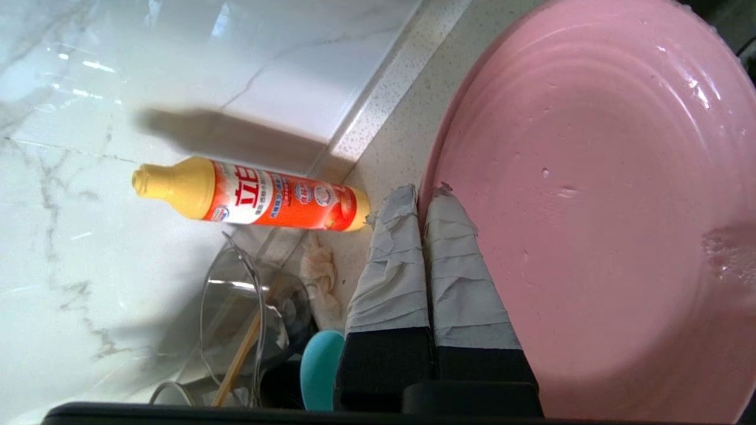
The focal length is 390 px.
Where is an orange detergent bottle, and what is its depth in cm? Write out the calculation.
Position in the image: (248, 195)
Edge pixels: (131, 181), (369, 208)
Size in the image = sqrt((369 - 131)**2 + (208 - 181)**2) = 240 px
Real size ~ 23.8 cm
Depth = focal length * real size / size in the image = 390 * 23.8 / 240 = 38.7 cm
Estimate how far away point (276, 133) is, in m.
0.427
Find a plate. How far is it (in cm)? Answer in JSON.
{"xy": [590, 207], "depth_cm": 18.1}
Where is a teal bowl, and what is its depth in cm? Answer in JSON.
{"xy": [322, 366], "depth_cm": 44.3}
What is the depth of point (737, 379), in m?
0.168
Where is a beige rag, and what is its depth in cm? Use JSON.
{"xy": [319, 272], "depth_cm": 49.5}
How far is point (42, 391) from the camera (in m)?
0.492
